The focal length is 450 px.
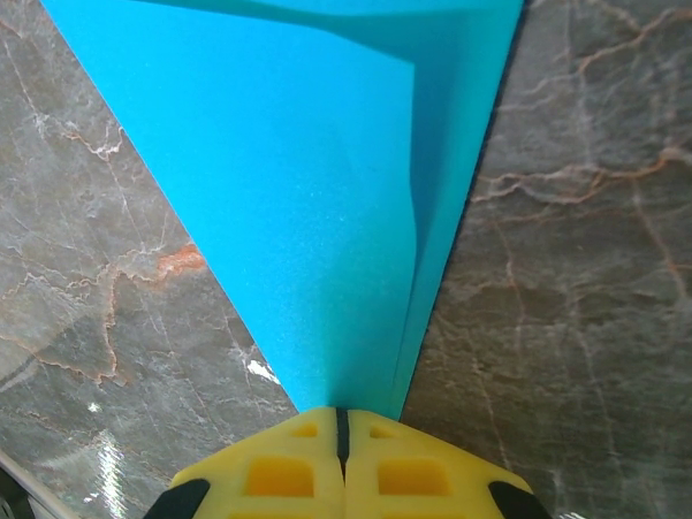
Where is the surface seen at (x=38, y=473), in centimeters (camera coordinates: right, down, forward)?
(-16.9, 11.8, 24.6)

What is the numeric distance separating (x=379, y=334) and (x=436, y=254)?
0.019 metres

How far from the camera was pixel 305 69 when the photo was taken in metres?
0.064

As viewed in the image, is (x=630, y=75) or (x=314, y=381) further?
(x=314, y=381)

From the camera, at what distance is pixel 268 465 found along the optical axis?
0.071m

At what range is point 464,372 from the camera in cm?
7.3

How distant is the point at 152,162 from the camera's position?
94 millimetres

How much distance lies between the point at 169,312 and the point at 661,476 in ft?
0.343

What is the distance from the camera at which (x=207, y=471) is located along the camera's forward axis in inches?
2.60

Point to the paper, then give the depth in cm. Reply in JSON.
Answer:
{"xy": [311, 184], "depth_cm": 7.1}

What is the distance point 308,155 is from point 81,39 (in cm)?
6.0

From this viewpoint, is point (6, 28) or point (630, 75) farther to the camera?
point (6, 28)

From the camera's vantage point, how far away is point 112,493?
0.191m

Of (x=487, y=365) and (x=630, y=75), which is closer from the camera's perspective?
(x=630, y=75)

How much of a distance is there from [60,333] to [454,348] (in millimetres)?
145

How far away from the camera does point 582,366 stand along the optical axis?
2.46 inches

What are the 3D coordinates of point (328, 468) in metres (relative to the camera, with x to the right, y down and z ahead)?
(-0.003, 0.031, 0.067)

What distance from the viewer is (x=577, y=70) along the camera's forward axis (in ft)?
0.166
